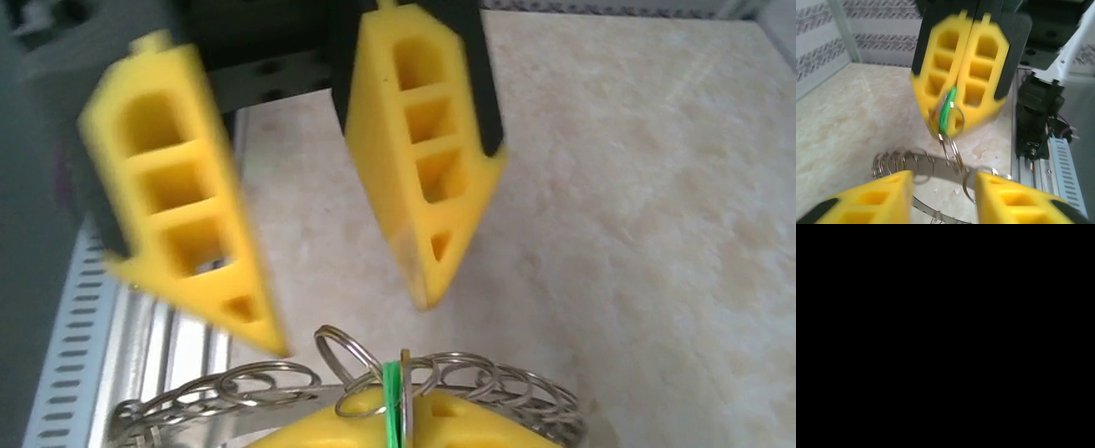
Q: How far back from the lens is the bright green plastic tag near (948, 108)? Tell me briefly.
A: Approximately 92 millimeters.
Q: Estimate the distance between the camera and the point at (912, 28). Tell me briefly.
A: The point at (912, 28) sits about 726 millimeters away.
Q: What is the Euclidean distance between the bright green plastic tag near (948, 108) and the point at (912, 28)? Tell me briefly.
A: 727 millimeters
